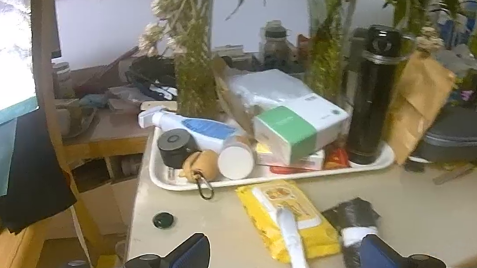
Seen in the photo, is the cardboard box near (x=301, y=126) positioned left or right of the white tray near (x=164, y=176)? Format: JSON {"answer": "right"}
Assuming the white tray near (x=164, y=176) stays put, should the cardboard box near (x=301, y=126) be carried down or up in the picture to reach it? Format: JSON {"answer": "down"}
